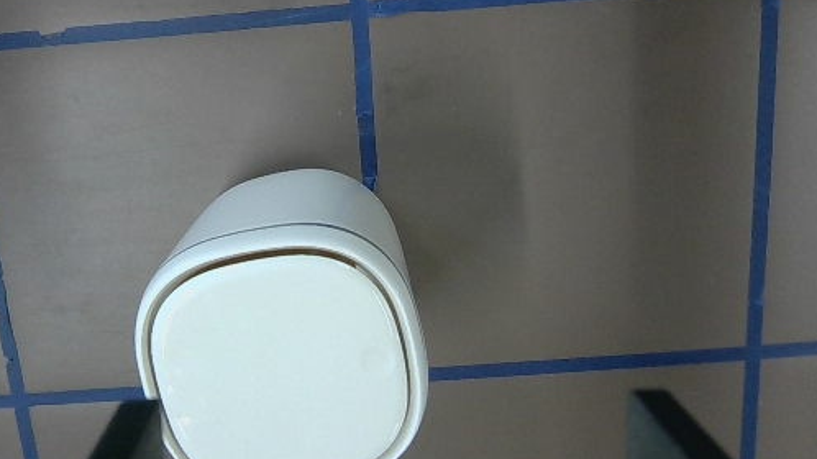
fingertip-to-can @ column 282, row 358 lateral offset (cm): left by 3.5
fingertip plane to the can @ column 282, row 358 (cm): 17.7
